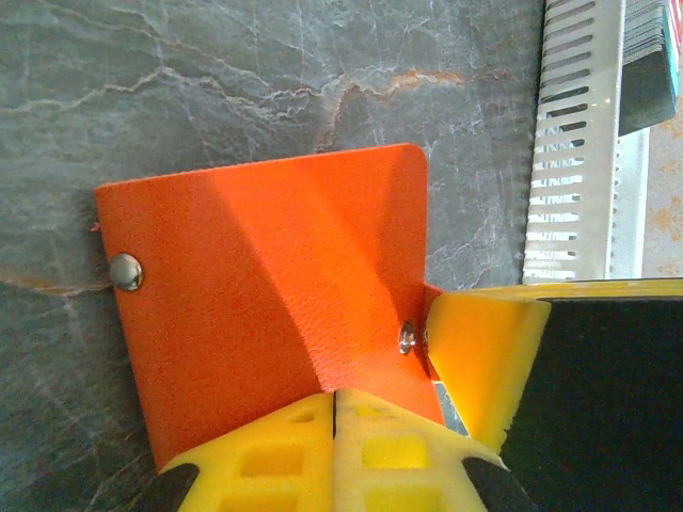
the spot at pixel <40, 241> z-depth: 7cm
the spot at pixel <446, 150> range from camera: 16cm
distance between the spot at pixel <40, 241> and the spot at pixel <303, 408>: 5cm
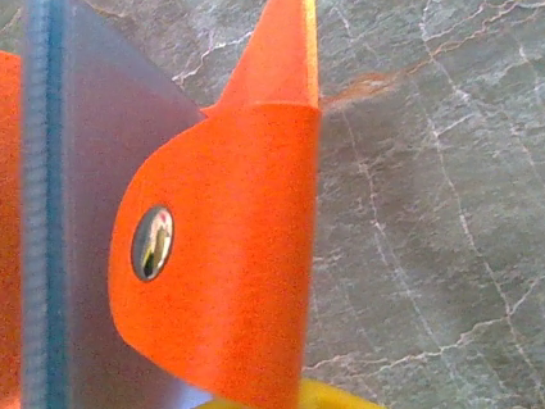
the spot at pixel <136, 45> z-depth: 16cm
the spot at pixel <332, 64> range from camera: 13cm
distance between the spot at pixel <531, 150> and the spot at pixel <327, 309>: 6cm
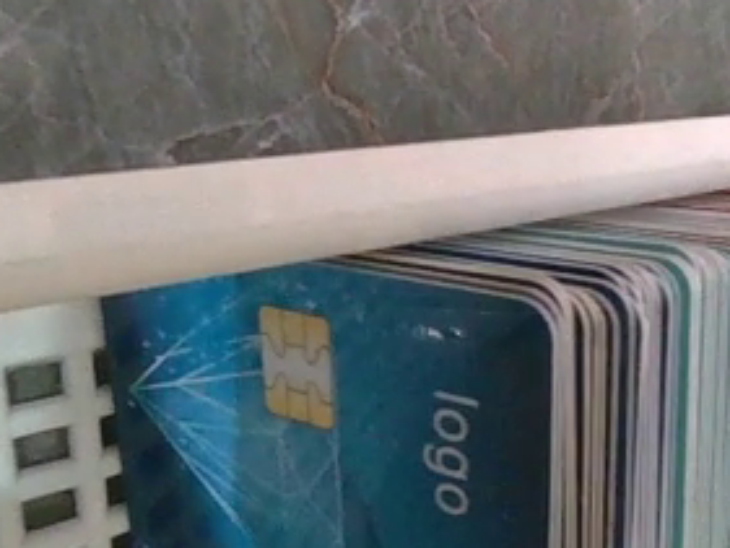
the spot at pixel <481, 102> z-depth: 14cm
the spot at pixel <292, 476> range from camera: 10cm
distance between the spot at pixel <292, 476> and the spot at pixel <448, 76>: 7cm
